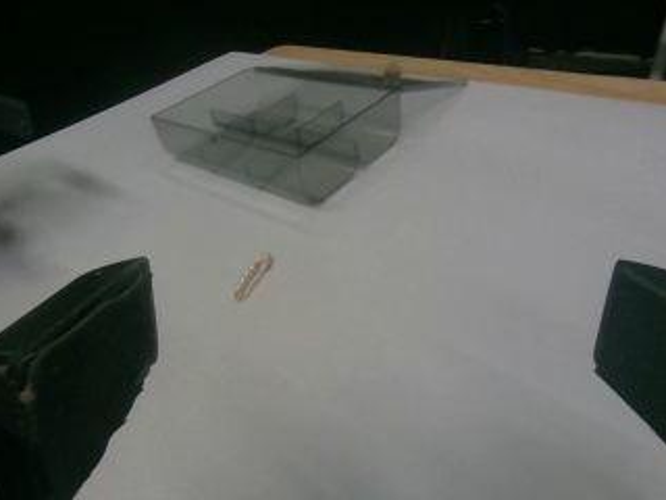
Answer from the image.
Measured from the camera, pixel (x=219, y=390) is 0.22 m away.
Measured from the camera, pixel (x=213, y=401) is 0.22 m away.
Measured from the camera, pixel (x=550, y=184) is 0.31 m away.
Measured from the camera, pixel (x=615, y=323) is 0.08 m away.
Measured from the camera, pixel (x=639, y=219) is 0.27 m away.
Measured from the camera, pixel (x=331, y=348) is 0.23 m away.
